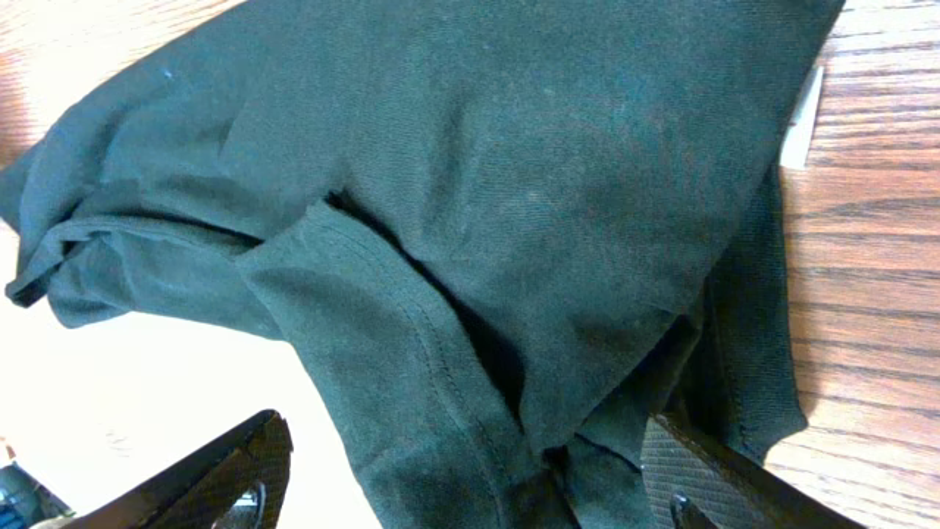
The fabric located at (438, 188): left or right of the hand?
Left

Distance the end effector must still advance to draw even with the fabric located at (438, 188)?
About 10.4 centimetres

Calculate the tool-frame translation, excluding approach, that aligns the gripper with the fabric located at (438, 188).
Left 1.1 centimetres, then up 2.2 centimetres

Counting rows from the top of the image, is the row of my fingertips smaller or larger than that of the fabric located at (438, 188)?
Larger

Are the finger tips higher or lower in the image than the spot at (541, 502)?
Higher

